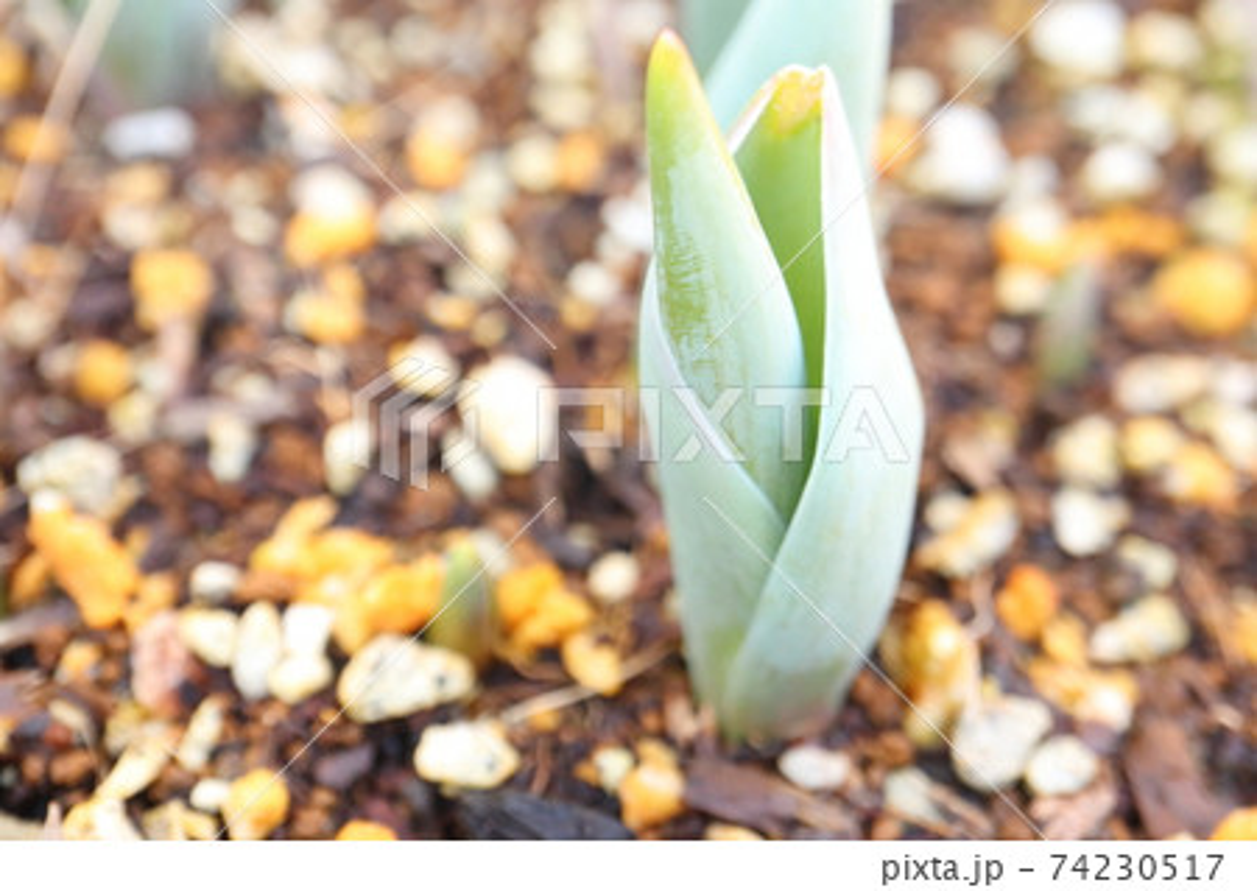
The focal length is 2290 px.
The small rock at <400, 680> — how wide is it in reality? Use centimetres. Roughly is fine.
1 centimeter
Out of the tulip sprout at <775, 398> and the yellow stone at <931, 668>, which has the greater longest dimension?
The tulip sprout
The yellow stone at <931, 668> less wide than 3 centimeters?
Yes
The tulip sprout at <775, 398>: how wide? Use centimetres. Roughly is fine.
3 centimeters
